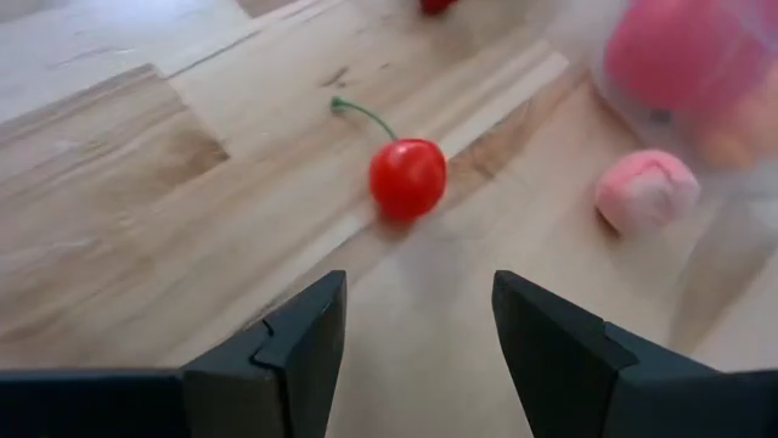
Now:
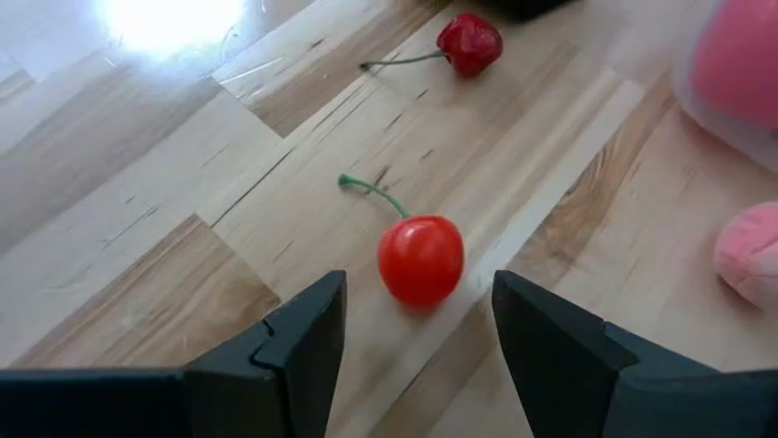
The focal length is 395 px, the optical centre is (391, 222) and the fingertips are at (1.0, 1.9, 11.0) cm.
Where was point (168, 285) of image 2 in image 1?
[113, 121]
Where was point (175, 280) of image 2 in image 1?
[121, 118]
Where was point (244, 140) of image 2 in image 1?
[213, 9]
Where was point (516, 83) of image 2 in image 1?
[469, 30]
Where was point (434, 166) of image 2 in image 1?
[389, 77]
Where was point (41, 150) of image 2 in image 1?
out of view
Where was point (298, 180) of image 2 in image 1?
[262, 58]
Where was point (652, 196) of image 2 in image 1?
[560, 142]
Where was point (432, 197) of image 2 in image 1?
[383, 101]
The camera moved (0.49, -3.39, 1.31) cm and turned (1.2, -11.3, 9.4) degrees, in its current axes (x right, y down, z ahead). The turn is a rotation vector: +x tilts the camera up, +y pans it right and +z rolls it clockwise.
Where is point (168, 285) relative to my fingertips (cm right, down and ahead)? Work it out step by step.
Match in image 1: (113, 121)
Lens distortion: small
Without the rotation = (113, 121) rotated by (-1.2, 11.3, -9.4) degrees = (207, 176)
Shift in y = 176 − 285 = -109 px
Pixels from centre = 176 − 222 = -46 px
Depth = (focal length × move down − pixels from centre × move ahead) / shift = (395 × (-3.39) − (-46) × 1.31) / (-109) = (-1339.05 − (-60.26)) / (-109) = -1278.79 / (-109) = 11.7 cm
Right of the camera = (x − centre x) × depth / focal length = (168 − 391) × 11.7 / 395 = -6.6 cm
Down from the camera = (y − centre y) × depth / focal length = (285 − 222) × 11.7 / 395 = 1.9 cm
From the fingertips = (right, down, depth) − fingertips = (-6.6, 1.9, 11.7) − (1.0, 1.9, 11.0) = (-7.6, 0.0, 0.7) cm
If I closed now, would that point be between the fingertips? no
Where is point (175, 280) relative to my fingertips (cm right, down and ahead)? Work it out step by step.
Match in image 1: (121, 118)
Lens distortion: small
Without the rotation = (121, 118) rotated by (-1.2, 11.3, -9.4) degrees = (213, 172)
Shift in y = 172 − 280 = -108 px
Pixels from centre = 172 − 222 = -50 px
Depth = (focal length × move down − pixels from centre × move ahead) / shift = (395 × (-3.39) − (-50) × 1.31) / (-108) = (-1339.05 − (-65.5)) / (-108) = -1273.55 / (-108) = 11.8 cm
Right of the camera = (x − centre x) × depth / focal length = (175 − 391) × 11.8 / 395 = -6.5 cm
Down from the camera = (y − centre y) × depth / focal length = (280 − 222) × 11.8 / 395 = 1.7 cm
From the fingertips = (right, down, depth) − fingertips = (-6.5, 1.7, 11.8) − (1.0, 1.9, 11.0) = (-7.5, -0.2, 0.8) cm
If I closed now, would that point be between the fingertips? no
